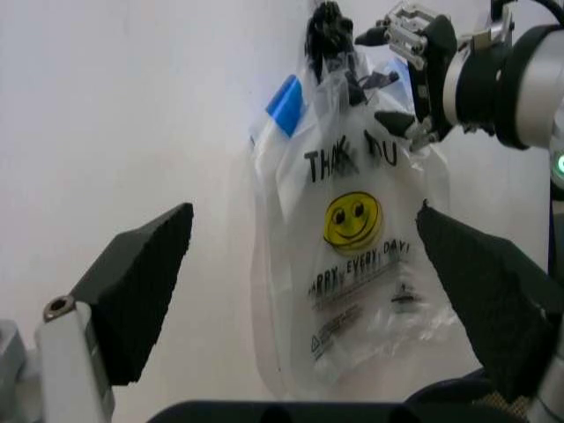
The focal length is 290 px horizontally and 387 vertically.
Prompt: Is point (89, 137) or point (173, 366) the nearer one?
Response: point (89, 137)

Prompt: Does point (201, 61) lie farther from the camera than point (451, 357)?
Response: Nope.

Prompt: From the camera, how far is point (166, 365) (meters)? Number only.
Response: 0.445

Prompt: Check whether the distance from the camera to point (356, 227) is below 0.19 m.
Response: Nope.

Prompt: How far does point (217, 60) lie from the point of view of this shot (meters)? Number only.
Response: 0.415

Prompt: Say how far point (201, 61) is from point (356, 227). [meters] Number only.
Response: 0.301

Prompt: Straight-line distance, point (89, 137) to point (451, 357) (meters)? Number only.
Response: 0.728

